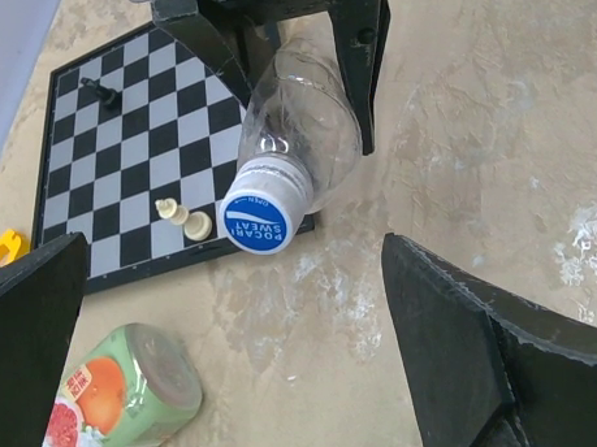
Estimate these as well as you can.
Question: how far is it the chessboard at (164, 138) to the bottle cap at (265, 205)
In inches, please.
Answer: 14 in

